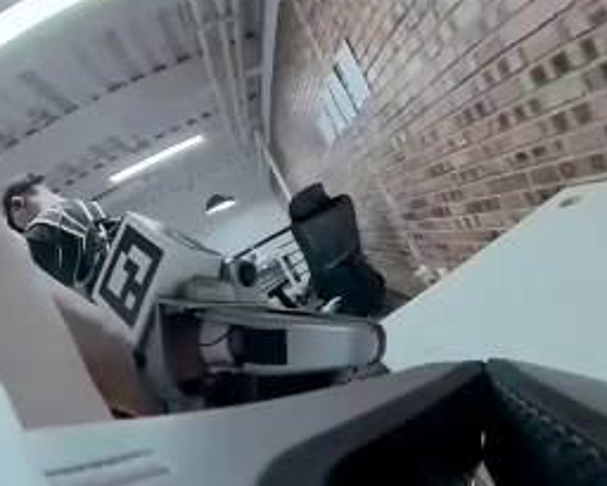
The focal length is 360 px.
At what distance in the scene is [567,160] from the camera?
25.99 inches

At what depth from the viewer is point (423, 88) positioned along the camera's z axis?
44.56 inches

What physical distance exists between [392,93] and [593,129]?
3.062 ft

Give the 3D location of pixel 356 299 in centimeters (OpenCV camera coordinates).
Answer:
(28.8, 32.5, 210.1)

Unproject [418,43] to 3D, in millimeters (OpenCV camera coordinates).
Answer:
(323, -645, 1023)

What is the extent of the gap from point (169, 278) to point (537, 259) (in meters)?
0.513

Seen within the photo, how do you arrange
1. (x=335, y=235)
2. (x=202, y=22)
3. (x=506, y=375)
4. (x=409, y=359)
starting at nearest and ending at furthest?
1. (x=506, y=375)
2. (x=409, y=359)
3. (x=335, y=235)
4. (x=202, y=22)

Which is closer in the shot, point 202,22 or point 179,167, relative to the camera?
point 202,22

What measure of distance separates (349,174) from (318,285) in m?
0.842

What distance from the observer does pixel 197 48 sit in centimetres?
379.6

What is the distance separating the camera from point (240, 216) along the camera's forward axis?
4781mm

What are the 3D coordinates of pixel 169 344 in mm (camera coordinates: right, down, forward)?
(-77, 57, 222)

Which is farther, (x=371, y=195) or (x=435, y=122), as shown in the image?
(x=371, y=195)

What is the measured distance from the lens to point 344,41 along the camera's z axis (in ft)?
5.108

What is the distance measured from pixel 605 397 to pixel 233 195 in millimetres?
4866

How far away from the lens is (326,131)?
263.8 cm

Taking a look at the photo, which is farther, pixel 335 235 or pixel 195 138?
pixel 195 138

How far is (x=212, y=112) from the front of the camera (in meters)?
4.546

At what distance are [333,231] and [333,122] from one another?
75.1 centimetres

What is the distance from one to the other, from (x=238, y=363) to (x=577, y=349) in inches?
11.69

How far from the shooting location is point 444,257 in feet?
5.637

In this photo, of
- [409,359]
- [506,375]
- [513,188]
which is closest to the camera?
[506,375]

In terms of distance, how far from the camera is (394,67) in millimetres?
1246
